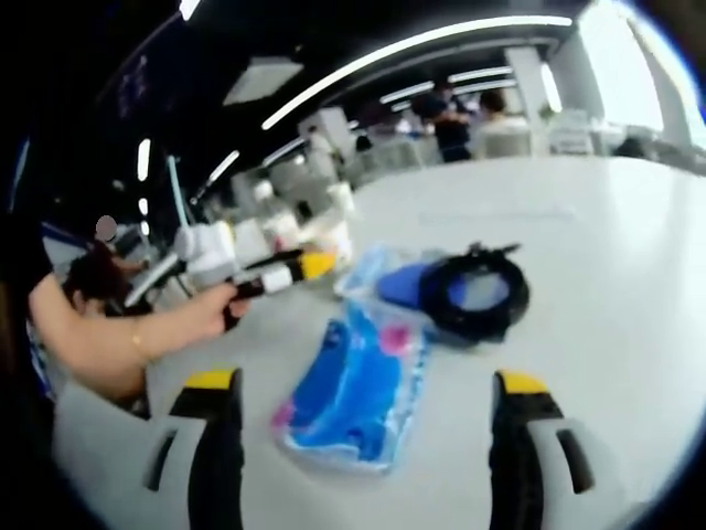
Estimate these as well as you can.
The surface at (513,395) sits 0.073 meters from the camera.
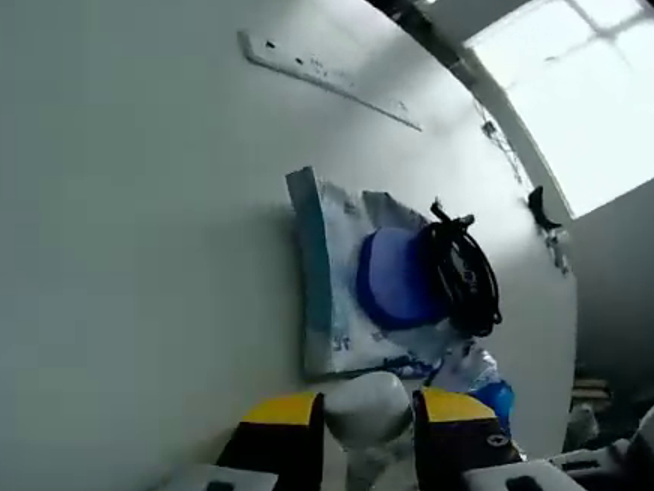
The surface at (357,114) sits 0.303 meters from the camera.
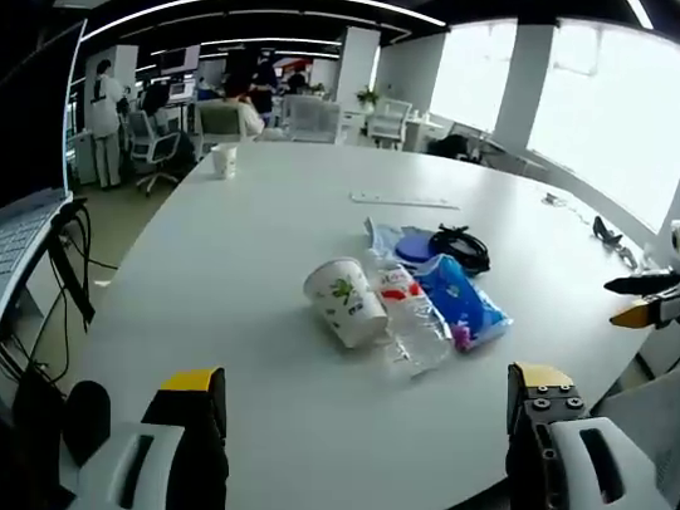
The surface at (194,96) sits 2.487 meters from the camera.
